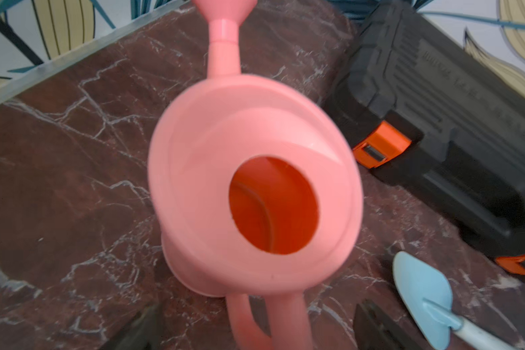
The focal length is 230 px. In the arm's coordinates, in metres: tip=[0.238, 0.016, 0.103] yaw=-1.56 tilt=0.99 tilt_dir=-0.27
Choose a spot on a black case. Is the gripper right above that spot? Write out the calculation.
Black case: pixel (485, 163)
Spot straight below the gripper: (211, 306)
Error right in the picture ≈ 0.277 m
Error up in the picture ≈ 0.132 m
Picture right, in the arm's axes = (cos(yaw), sin(yaw)) = (cos(-1.56), sin(-1.56)) = (0.011, -1.000)
Picture up, in the arm's axes = (-sin(yaw), cos(yaw)) = (1.000, 0.011)
Move = error right × picture right + error up × picture up = 0.277 × (0.011, -1.000) + 0.132 × (1.000, 0.011) = (0.135, -0.276) m
New position = tip + move = (0.238, 0.016) + (0.135, -0.276) = (0.373, -0.260) m
Distance to move = √(0.135² + (-0.276)²) = 0.307 m
Lined up (within 0.02 m)? 0.307 ≥ 0.02, so no
